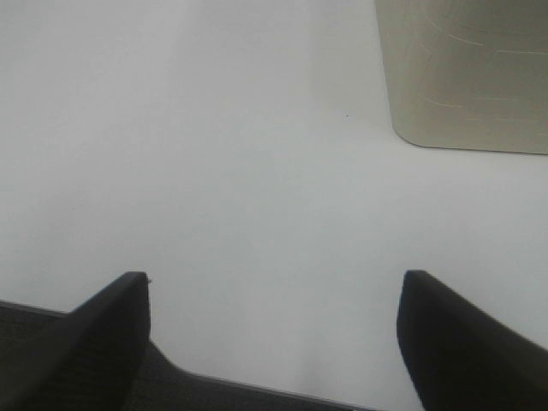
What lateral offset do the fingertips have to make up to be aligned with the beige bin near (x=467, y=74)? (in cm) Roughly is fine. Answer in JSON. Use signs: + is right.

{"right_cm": 15}

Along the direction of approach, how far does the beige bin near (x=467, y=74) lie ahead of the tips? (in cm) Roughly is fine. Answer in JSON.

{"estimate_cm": 23}

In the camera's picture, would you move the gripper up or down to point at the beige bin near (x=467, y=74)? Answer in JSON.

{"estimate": "up"}

